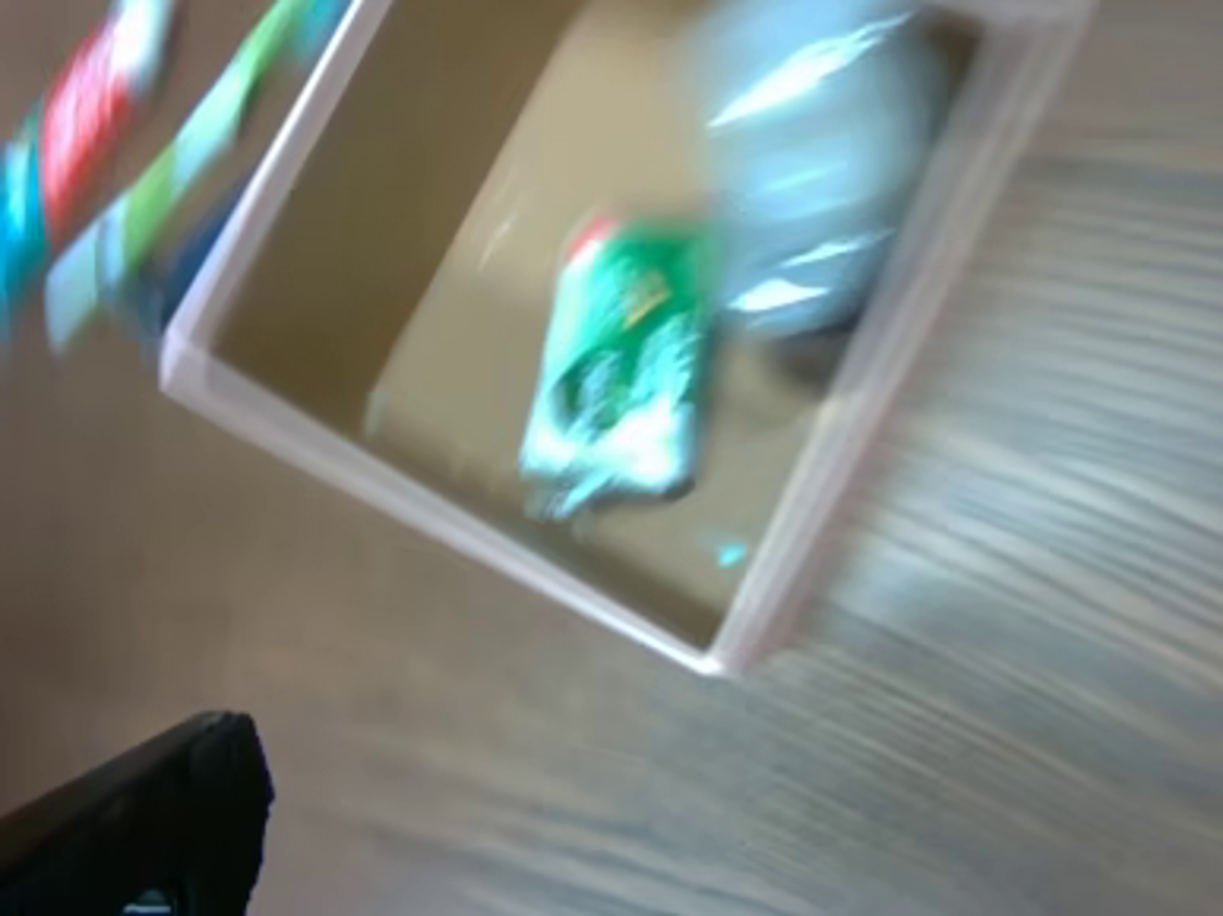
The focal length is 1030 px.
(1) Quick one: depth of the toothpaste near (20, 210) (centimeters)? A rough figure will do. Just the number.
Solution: 43
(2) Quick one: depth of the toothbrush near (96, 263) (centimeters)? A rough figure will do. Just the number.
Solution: 43
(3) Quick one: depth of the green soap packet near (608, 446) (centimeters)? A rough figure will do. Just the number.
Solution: 33
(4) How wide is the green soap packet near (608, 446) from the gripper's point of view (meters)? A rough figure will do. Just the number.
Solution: 0.06
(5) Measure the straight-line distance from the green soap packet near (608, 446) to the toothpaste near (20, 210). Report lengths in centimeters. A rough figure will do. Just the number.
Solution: 29
